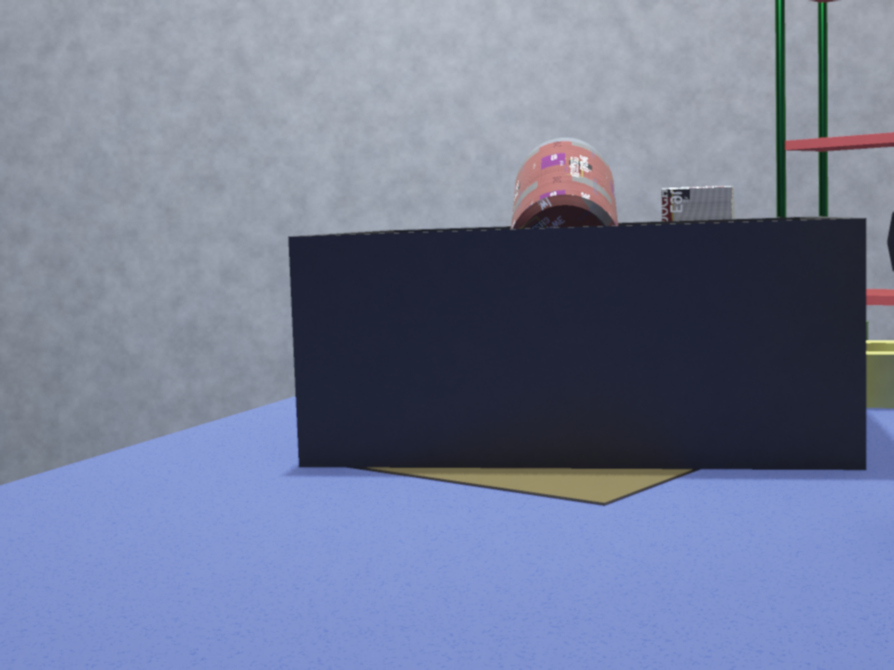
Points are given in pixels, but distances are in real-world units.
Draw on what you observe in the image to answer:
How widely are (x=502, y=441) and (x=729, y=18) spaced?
2.926 metres

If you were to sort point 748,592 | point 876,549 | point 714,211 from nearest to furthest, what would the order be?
1. point 748,592
2. point 876,549
3. point 714,211

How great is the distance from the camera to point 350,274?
2.822ft

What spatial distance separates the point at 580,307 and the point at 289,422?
1.207 feet

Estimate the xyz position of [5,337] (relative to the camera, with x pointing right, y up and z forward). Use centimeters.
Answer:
(-132.0, -0.7, 357.3)

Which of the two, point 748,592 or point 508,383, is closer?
point 748,592

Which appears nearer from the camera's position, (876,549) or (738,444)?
(876,549)

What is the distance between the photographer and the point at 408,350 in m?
0.858

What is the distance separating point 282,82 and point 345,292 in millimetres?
2764

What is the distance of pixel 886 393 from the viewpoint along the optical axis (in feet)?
3.446

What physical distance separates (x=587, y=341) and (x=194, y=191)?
9.382ft

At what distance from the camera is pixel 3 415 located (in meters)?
3.595

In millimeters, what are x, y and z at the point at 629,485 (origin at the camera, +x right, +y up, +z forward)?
(120, -99, 788)

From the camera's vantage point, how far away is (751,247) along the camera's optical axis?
2.649 ft

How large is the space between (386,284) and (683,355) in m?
0.214

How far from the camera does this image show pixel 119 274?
11.664 ft

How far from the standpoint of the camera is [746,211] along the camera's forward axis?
139.42 inches

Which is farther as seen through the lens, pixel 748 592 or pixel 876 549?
pixel 876 549

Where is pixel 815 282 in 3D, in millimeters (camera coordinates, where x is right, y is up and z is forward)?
(247, 35, 802)

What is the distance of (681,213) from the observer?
1.177 metres

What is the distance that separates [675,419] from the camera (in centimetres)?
82.8

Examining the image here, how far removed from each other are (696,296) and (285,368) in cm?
284.5

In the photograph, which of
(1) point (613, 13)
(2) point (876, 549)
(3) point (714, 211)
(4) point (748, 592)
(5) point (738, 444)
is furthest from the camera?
(1) point (613, 13)
